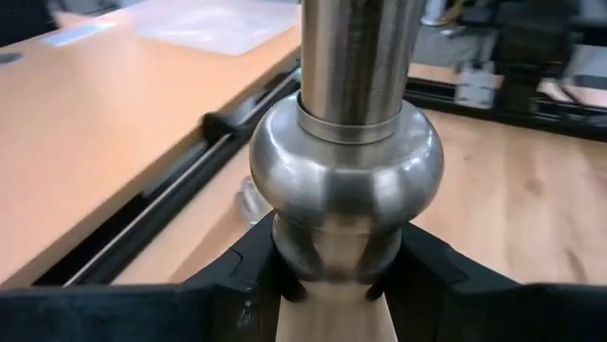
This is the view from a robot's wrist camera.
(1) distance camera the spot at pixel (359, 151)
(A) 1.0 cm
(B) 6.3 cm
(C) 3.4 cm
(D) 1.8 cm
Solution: (B) 6.3 cm
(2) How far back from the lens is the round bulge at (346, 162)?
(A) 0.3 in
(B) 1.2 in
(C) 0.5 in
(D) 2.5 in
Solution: (D) 2.5 in
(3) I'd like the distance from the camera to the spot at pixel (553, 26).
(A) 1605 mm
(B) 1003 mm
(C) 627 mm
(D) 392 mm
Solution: (D) 392 mm
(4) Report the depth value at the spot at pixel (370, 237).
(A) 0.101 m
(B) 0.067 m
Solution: (B) 0.067 m
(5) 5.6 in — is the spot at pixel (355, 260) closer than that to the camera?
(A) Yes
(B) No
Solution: (A) Yes
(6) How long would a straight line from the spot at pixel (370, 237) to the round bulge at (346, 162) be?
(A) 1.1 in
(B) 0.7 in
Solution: (B) 0.7 in
